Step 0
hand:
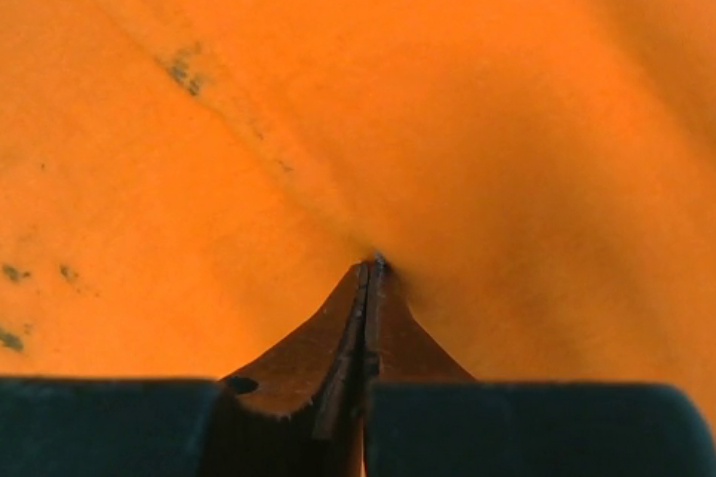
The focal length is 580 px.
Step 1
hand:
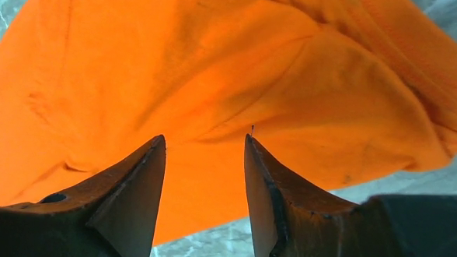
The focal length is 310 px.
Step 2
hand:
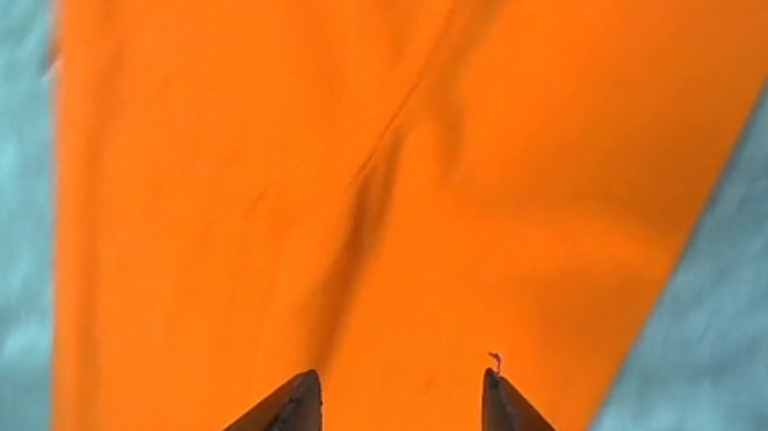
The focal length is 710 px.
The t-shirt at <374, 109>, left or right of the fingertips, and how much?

1.0 cm to the left

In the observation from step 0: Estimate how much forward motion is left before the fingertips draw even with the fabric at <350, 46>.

2.8 cm

